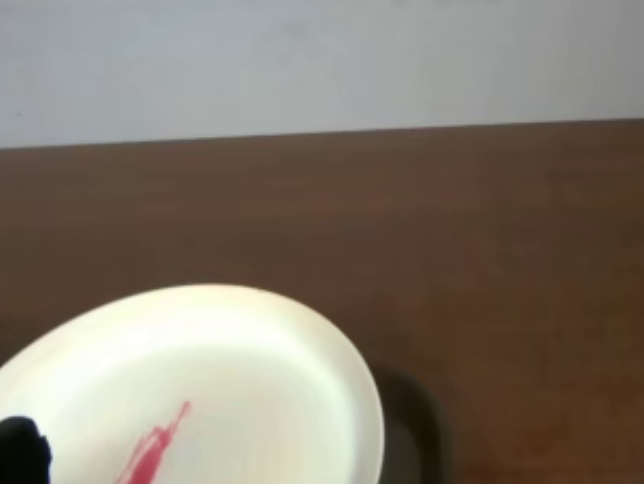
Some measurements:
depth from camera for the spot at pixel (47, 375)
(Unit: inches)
Around 13.4 in.

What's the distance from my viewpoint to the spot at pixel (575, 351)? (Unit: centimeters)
35.4 cm from the camera.

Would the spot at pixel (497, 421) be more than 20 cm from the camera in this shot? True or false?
True

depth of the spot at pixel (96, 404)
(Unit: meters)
The depth is 0.341 m.

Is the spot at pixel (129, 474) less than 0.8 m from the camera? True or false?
True

